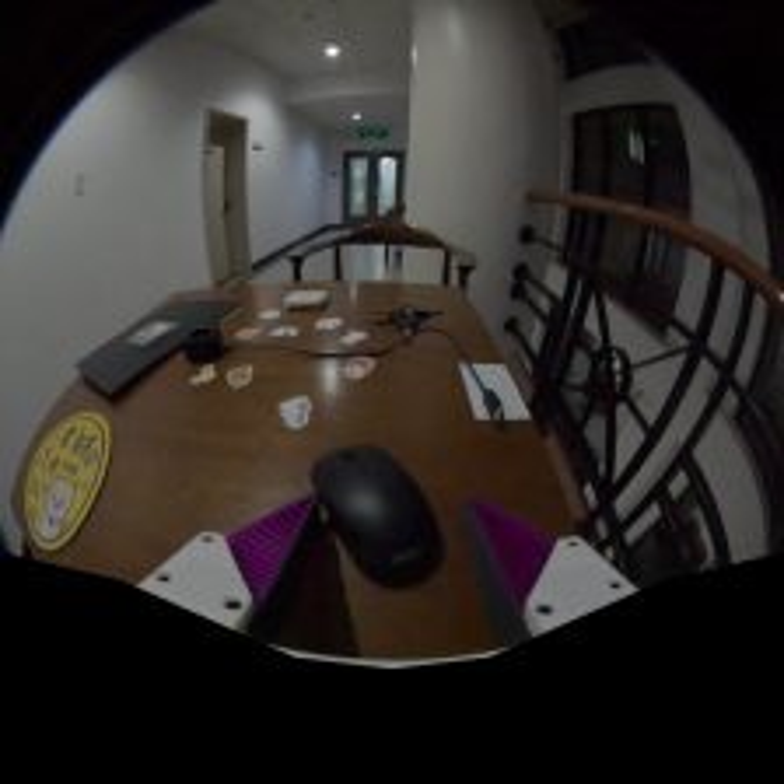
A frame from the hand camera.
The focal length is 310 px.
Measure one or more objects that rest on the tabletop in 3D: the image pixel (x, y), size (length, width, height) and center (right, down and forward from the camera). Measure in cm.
black computer mouse: [376, 509]; [9.0, 5.3, 3.7]; [-1.0, 7.7, 17.9] cm

